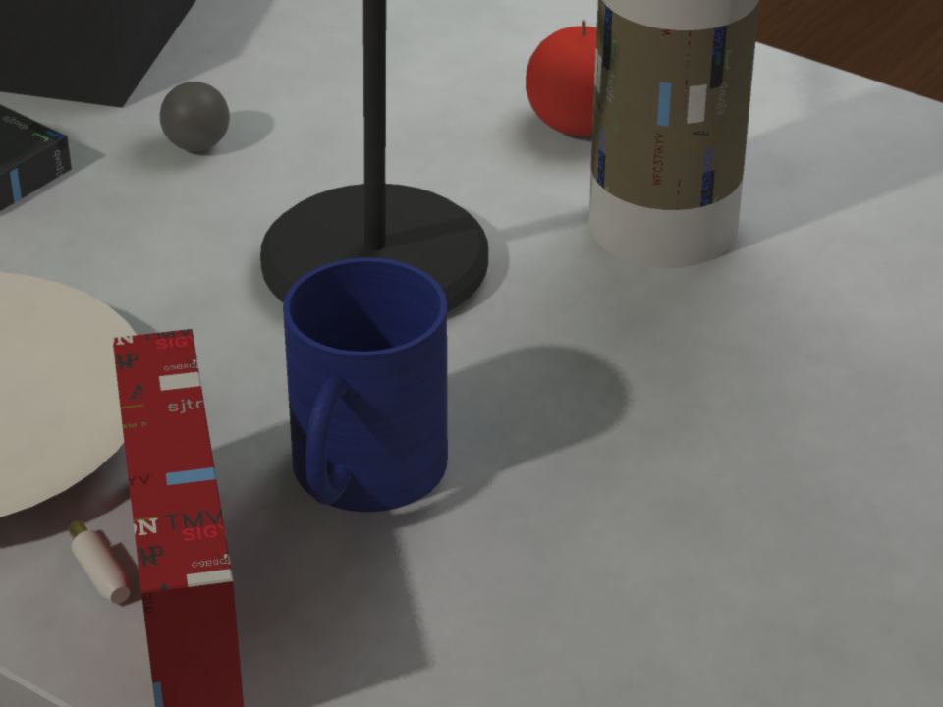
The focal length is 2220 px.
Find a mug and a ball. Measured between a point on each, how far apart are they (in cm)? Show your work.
Mug: at (367, 396), depth ≈ 106.5 cm
Ball: at (194, 116), depth ≈ 134.3 cm
Difference in the image plane ≈ 20.1 cm
Depth difference = 134.3 - 106.5 = 27.8 cm
Total distance = √(difference in the image plane² + depth difference²) = √(20.1² + 27.8²) = 34.3 cm
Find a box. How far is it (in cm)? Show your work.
Pixel: (178, 523)
Opposite edges: (133, 527), (222, 517)
Span in the image = √((222 - 133)² + (527 - 517)²) = 90 px
True span ≈ 3.9 cm
Distance from the camera = focal length · true span / span in the image = 2220 · 3.9 / 90 = 96.2 cm
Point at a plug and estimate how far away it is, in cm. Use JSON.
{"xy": [99, 563], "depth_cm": 105.9}
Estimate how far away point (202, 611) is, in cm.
94.7
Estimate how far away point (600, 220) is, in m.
1.284
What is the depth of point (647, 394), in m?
1.185
